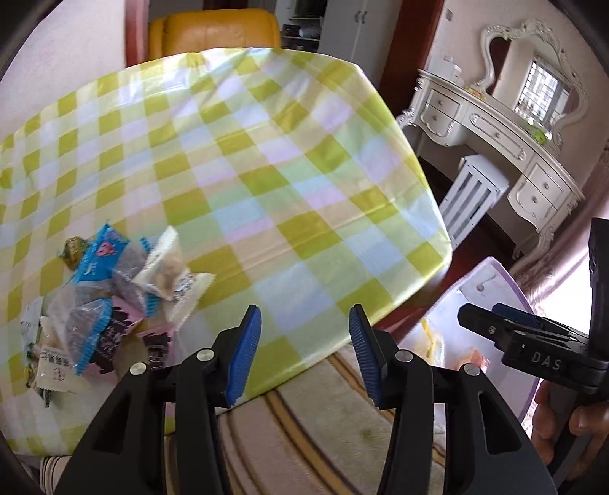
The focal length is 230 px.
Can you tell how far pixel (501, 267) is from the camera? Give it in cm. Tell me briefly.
The camera is separated from pixel (501, 267) by 32.3 cm.

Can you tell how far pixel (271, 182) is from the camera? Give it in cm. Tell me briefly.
The camera is separated from pixel (271, 182) by 30.9 cm.

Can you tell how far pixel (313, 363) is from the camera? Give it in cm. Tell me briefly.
The camera is separated from pixel (313, 363) by 18.6 cm.

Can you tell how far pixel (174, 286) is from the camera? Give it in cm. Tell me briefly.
The camera is separated from pixel (174, 286) by 17.7 cm.

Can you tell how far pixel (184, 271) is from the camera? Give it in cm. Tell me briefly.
The camera is separated from pixel (184, 271) by 18.3 cm.

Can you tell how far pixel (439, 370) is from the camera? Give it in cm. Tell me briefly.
The camera is separated from pixel (439, 370) by 7.2 cm.

